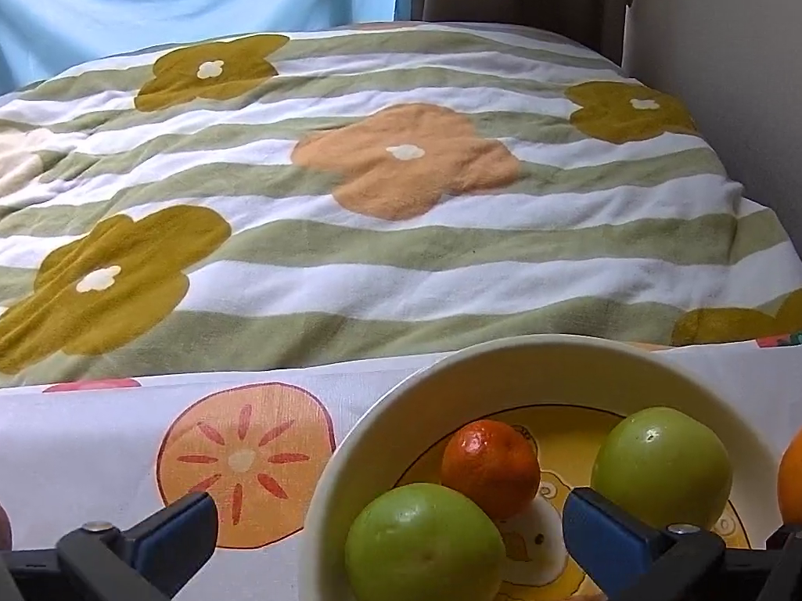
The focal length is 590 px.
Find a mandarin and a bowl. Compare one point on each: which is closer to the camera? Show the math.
Mandarin: at (490, 469), depth ≈ 20.3 cm
Bowl: at (557, 363), depth ≈ 24.4 cm
Depths: 20.3 < 24.4
Answer: mandarin
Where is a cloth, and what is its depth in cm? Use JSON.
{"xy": [72, 449], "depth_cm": 24.8}
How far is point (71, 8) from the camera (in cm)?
107.8
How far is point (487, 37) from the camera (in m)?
0.966
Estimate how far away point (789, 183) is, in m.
0.758
